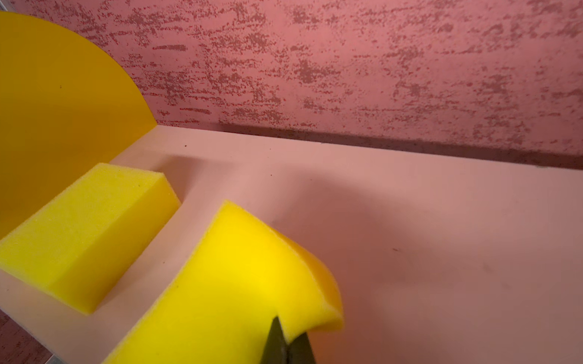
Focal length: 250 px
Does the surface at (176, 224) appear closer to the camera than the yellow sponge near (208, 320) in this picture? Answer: no
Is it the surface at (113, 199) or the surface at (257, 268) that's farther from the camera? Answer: surface at (113, 199)
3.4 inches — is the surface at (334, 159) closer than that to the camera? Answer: no
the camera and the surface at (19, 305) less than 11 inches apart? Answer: yes
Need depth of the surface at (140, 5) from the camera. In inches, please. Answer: 12.5
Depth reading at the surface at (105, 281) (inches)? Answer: 5.6
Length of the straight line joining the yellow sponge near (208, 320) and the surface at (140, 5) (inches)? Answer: 14.9
